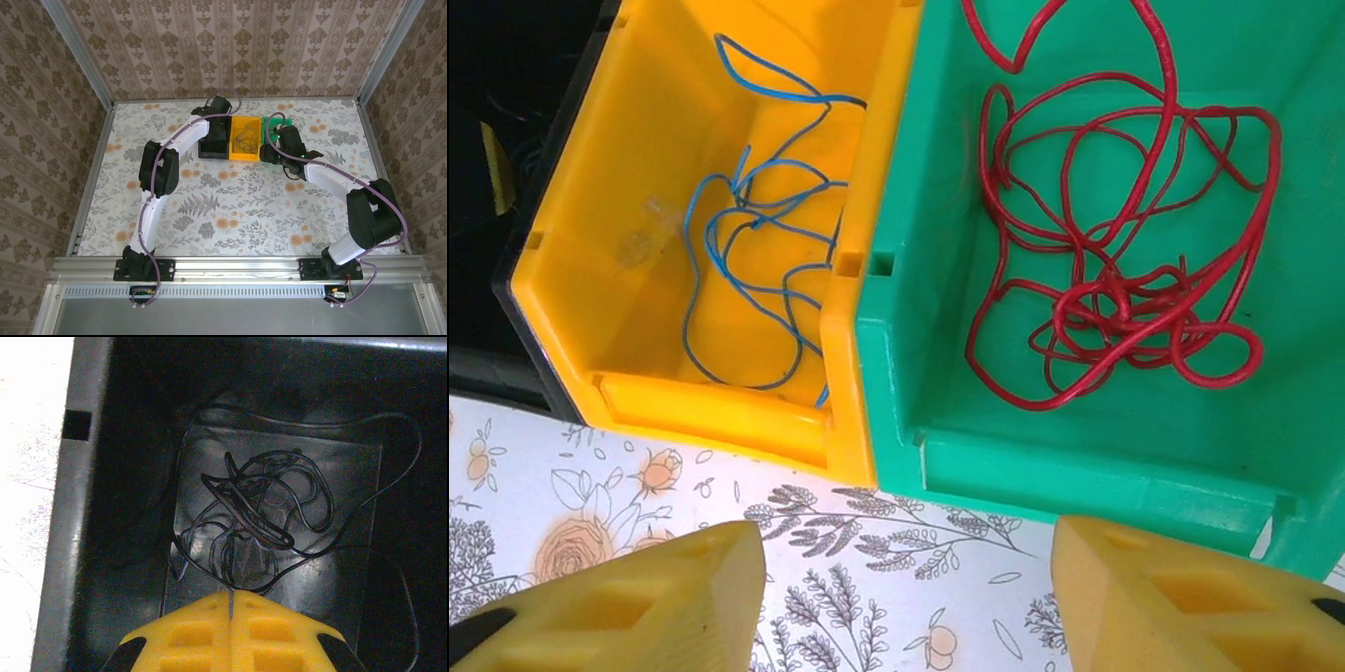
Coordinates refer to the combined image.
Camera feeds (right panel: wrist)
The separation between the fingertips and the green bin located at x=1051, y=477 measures 3 in.
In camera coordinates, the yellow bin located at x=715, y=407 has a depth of 7 in.
